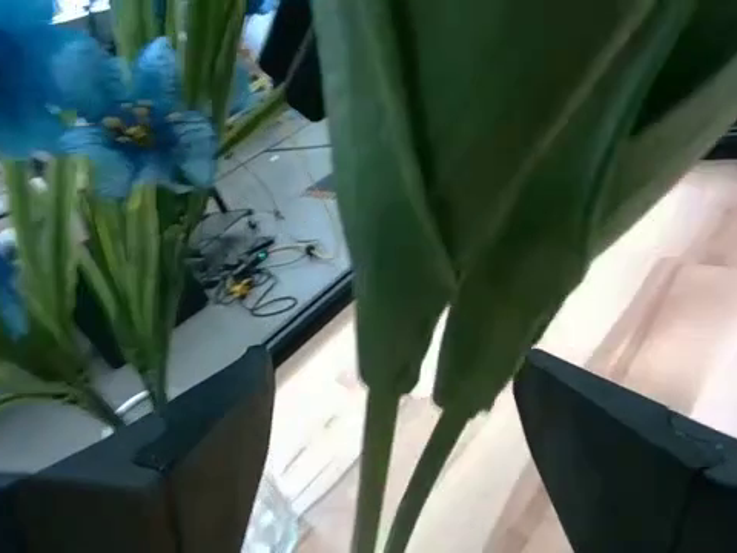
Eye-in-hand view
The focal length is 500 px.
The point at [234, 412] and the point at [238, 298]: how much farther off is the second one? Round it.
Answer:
Something like 98 inches.
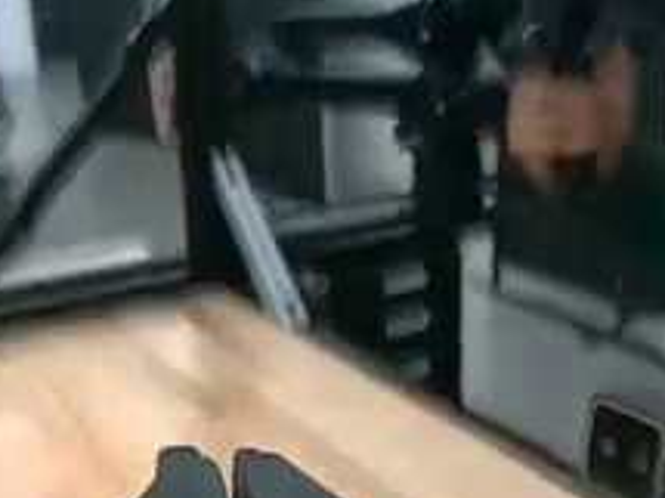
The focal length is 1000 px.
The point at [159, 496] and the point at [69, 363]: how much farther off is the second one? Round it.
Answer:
Something like 22 inches.
